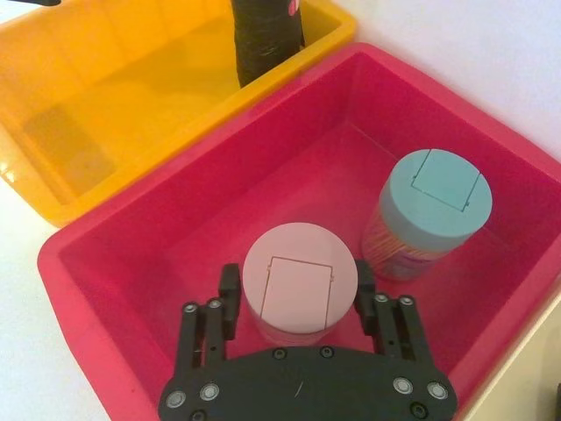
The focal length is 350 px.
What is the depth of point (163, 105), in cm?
30.1
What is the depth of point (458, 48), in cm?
21.9
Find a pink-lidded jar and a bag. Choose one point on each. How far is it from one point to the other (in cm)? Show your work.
Pink-lidded jar: pixel (299, 293), depth ≈ 14.3 cm
Bag: pixel (264, 31), depth ≈ 22.3 cm
Gap in the image plane ≈ 15.2 cm
Depth gap = 22.3 - 14.3 = 8.0 cm
Distance = √(gap in the image plane² + depth gap²) = √(15.2² + 8.0²) = 17.2 cm
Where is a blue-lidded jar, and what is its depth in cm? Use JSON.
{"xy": [429, 215], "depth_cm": 16.0}
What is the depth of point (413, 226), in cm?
16.0
